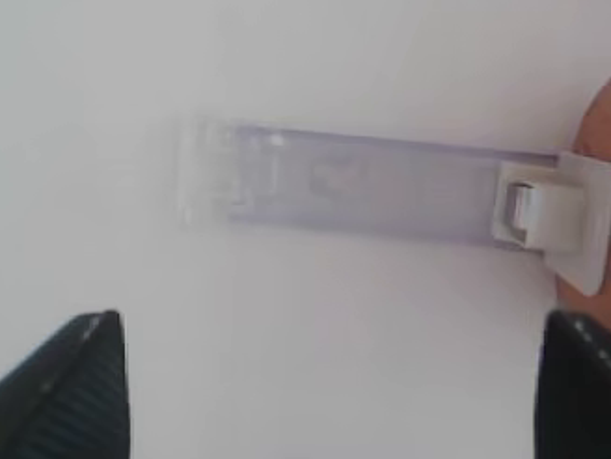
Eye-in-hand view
(1) Say whether the spot at (416, 446) is located less than 0.8m from the camera that shot this. Yes or no?
Solution: yes
(2) Say whether the spot at (563, 346) is located less than 0.2m from the camera that shot this. Yes or no?
Solution: yes
(3) Say whether the spot at (559, 344) is located less than 0.05m from the camera that shot this. Yes or no?
Solution: no
(4) Say whether the spot at (598, 357) is located less than 0.076m from the camera that shot this. Yes or no?
Solution: no
(5) Say whether the spot at (565, 142) is located less than 0.42m from the camera that shot this. Yes or no?
Solution: yes
(6) Say whether the spot at (15, 176) is located less than 0.2m from the camera that shot this. Yes or no?
Solution: no
(7) Length of the straight line joining the spot at (565, 142) and the spot at (598, 357)? Use m.
Solution: 0.216
(8) What depth does the camera see the spot at (593, 392) at? Use m.
Solution: 0.098
